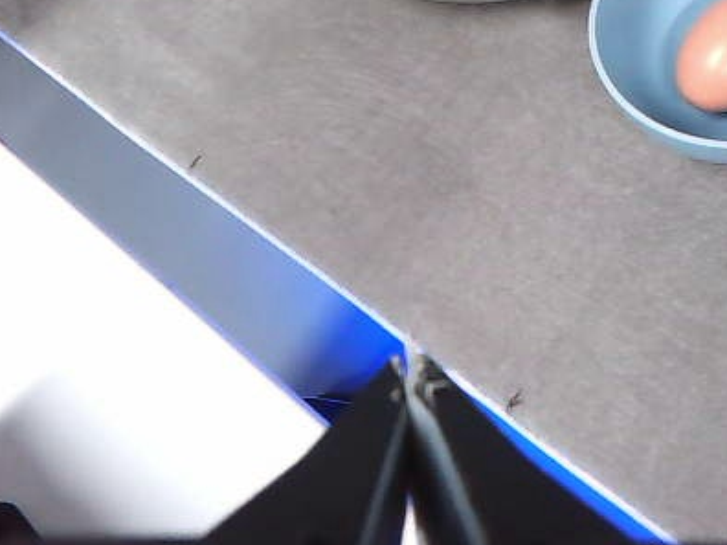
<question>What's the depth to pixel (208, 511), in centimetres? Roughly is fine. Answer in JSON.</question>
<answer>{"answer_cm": 40}</answer>
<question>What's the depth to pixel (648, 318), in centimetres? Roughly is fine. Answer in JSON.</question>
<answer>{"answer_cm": 35}</answer>
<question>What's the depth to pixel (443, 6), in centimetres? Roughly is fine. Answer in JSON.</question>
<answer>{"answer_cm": 43}</answer>
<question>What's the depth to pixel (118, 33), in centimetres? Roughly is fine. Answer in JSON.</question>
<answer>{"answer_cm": 50}</answer>
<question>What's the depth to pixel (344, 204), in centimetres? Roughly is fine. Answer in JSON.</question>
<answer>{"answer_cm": 42}</answer>
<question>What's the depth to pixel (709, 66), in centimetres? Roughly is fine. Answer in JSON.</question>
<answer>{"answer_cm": 34}</answer>
